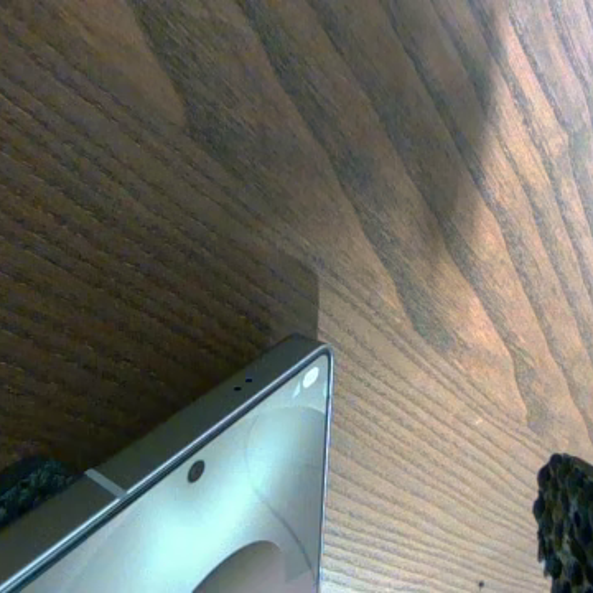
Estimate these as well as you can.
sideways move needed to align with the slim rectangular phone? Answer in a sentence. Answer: The left/right gap between the gripper fingers and the slim rectangular phone measures 1.6 cm left.
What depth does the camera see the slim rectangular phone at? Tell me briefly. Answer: The depth of the slim rectangular phone is 8.3 cm.
